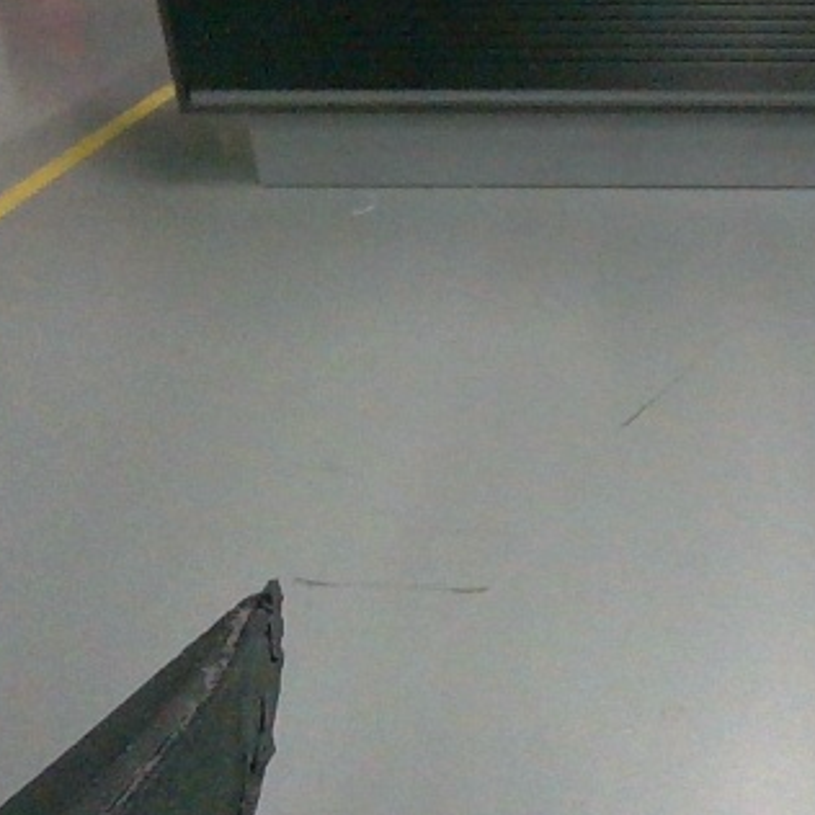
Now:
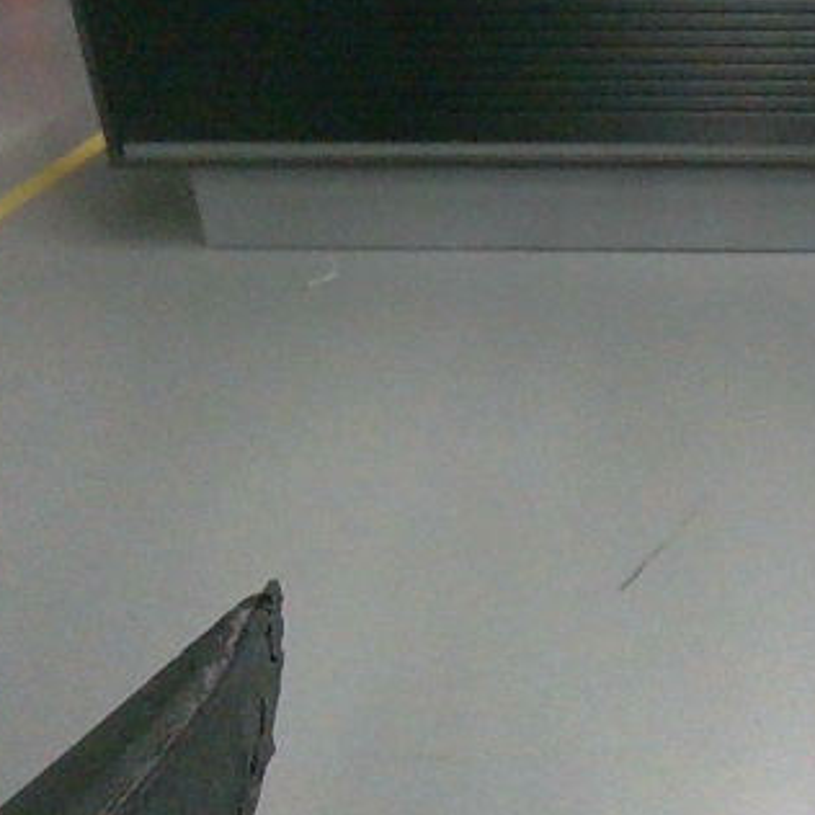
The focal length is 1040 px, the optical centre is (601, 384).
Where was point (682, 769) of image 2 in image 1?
[678, 565]
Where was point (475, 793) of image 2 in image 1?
[512, 581]
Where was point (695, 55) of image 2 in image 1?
[689, 13]
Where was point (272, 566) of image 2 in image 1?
[330, 437]
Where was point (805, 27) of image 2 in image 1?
out of view
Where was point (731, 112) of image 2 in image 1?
[722, 64]
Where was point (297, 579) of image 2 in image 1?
[353, 446]
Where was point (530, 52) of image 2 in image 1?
[544, 11]
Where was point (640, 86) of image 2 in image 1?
[642, 41]
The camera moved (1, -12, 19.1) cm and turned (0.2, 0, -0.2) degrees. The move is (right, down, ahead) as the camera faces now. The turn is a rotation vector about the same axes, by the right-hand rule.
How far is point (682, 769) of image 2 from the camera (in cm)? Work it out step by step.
Same point in image 1: (678, 565)
Lens distortion: small
Corrected for the turn = (678, 565) rotated by (-0.2, 0, 0.2) degrees = (677, 569)
Disparity in y = 569 − 769 = -200 px
Pixels from centre = 569 − 384 = 185 px
Depth = (focal length × move down − pixels from centre × move ahead) / disparity = (1040 × (-12) − 185 × 19.1) / (-200) = (-12480 − 3533.5) / (-200) = -16013.5 / (-200) = 80.1 cm
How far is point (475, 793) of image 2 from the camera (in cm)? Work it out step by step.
Same point in image 1: (512, 581)
Lens distortion: small
Corrected for the turn = (512, 581) rotated by (-0.2, 0, 0.2) degrees = (511, 584)
Disparity in y = 584 − 793 = -209 px
Pixels from centre = 584 − 384 = 200 px
Depth = (focal length × move down − pixels from centre × move ahead) / disparity = (1040 × (-12) − 200 × 19.1) / (-209) = (-12480 − 3820) / (-209) = -16300 / (-209) = 78.0 cm
